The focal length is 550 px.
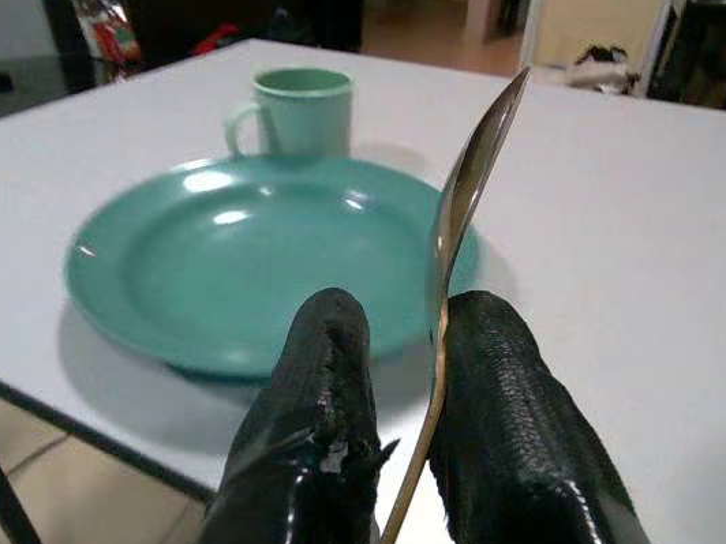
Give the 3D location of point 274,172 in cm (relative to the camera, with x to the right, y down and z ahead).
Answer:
(-6.2, -7.0, 38.6)

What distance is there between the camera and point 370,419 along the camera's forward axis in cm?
6.9

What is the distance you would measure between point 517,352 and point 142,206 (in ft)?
1.055

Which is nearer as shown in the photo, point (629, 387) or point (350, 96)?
point (629, 387)

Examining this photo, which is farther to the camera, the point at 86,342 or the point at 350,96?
the point at 350,96

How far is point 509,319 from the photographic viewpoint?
0.079 metres

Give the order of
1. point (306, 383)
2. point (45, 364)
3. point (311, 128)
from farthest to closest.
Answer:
point (311, 128) > point (45, 364) > point (306, 383)

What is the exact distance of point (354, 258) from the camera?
1.089 ft

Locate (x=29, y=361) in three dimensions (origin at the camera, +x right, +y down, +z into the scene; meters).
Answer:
(-0.161, 0.044, 0.264)

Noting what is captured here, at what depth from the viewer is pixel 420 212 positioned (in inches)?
13.47

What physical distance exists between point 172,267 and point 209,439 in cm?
12.4

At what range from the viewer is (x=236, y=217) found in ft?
1.208

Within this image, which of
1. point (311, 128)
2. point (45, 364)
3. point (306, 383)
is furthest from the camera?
point (311, 128)

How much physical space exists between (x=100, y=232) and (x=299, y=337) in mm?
279

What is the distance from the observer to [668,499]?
8.62 inches

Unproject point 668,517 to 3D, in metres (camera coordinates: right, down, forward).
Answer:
(0.118, 0.095, 0.212)

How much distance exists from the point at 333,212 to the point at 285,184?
42mm

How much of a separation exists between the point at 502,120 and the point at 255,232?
282mm

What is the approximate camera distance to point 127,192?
350mm

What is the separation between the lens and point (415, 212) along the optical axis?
343 millimetres

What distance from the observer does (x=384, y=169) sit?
37.8 centimetres

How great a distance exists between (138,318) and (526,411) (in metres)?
0.255
